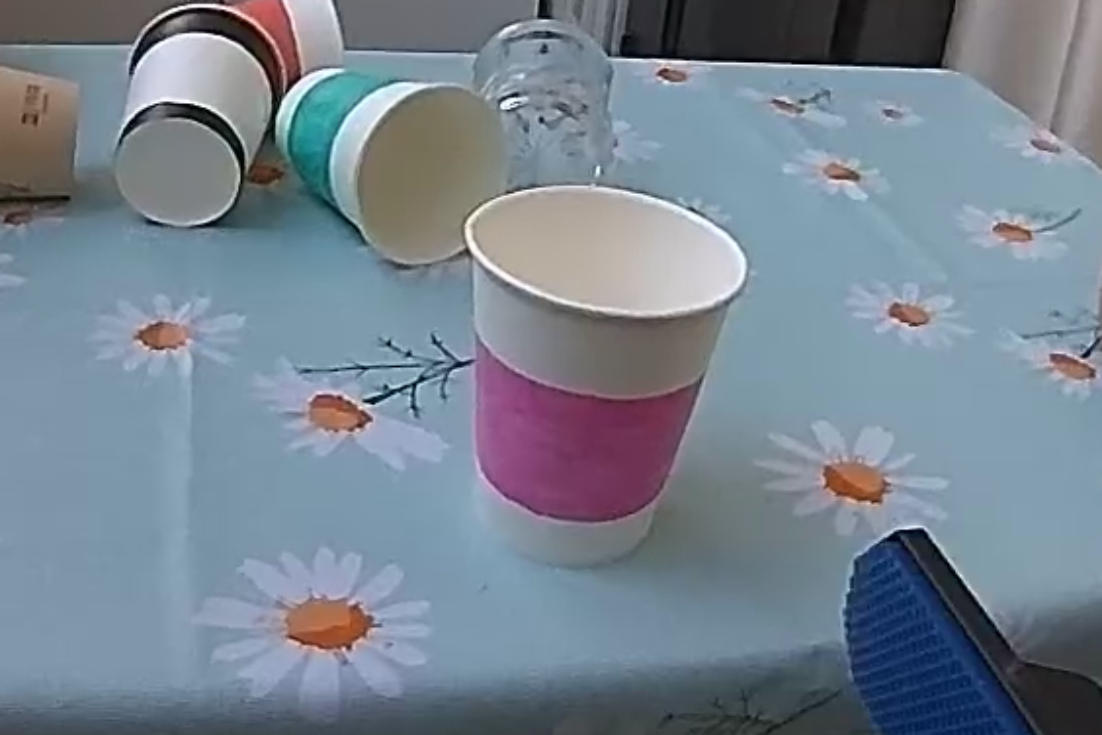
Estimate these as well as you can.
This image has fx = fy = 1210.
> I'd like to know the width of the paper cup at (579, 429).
6.0cm
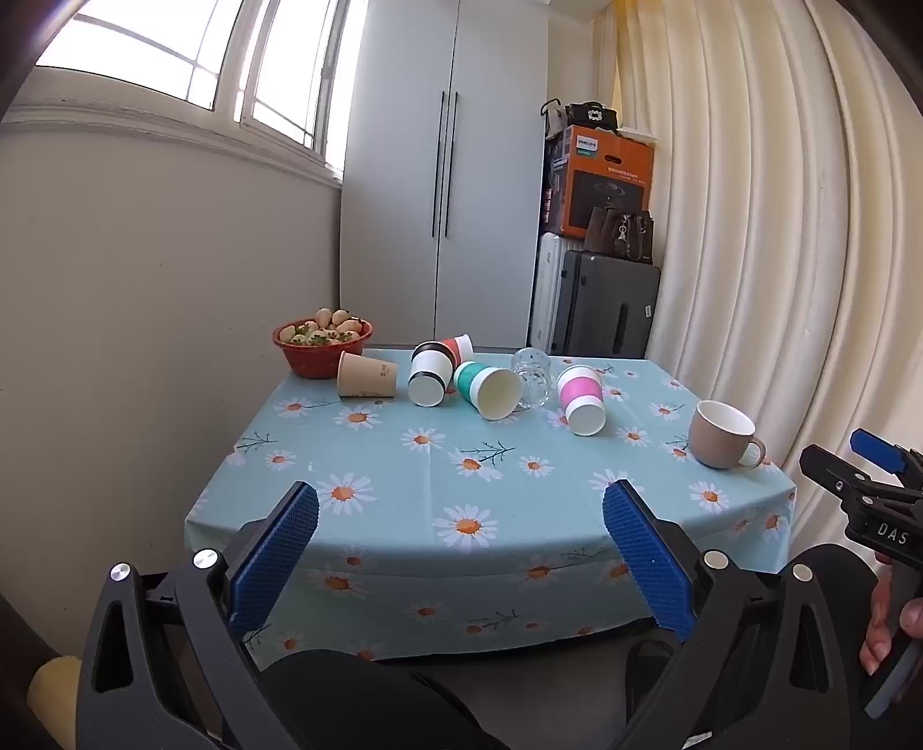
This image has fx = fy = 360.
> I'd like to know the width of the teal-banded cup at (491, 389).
6.7cm
